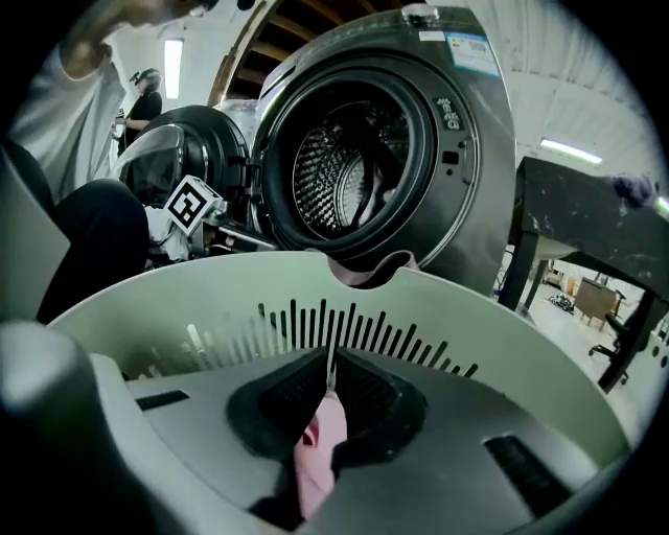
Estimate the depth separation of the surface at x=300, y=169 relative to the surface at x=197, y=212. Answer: 33.7 centimetres.
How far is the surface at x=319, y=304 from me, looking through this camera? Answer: 20.3 centimetres.
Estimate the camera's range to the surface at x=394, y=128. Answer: 45.5 centimetres.
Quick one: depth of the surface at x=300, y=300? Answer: 20.0 centimetres.
